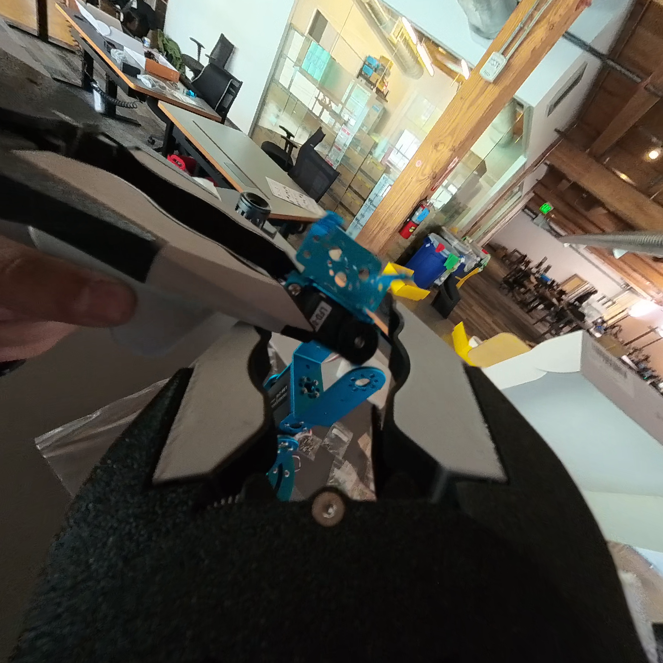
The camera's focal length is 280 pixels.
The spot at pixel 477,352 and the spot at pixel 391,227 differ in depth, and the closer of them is the spot at pixel 477,352.
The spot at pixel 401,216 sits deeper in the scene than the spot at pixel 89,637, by two hundred forty-nine centimetres.
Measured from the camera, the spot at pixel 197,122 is two hundred two centimetres away.
